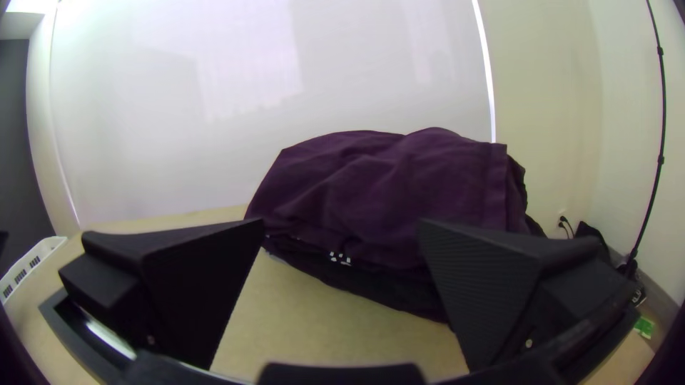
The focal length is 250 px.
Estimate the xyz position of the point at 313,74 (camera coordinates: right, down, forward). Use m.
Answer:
(-0.077, -0.232, 0.606)

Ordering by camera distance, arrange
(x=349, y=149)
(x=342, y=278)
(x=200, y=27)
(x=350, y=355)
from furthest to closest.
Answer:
(x=200, y=27) > (x=349, y=149) > (x=342, y=278) > (x=350, y=355)

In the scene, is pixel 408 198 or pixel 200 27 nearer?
pixel 408 198

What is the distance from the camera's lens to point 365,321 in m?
0.204

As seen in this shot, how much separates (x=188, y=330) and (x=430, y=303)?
18.9 cm

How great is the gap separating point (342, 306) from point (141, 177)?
0.797 m

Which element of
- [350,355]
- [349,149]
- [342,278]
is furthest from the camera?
[349,149]

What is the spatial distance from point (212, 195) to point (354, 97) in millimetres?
508

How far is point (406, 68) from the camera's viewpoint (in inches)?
24.55

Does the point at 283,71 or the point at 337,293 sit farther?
the point at 283,71

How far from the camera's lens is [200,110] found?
597 mm

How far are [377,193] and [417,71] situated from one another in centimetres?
54.6

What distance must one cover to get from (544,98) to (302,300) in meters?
0.961

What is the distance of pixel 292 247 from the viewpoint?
271mm

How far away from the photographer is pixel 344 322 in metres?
0.207

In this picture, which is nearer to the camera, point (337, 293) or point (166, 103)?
point (337, 293)

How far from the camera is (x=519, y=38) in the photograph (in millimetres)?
602

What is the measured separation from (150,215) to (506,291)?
3.180 ft

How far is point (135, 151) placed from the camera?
60.2 cm

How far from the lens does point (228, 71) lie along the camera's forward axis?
57.9 cm

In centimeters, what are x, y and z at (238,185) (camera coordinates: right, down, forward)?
(-30.2, 6.2, 66.3)

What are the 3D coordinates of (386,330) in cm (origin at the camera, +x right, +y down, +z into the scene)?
(4.1, 15.7, 18.9)

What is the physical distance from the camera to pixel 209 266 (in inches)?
2.42
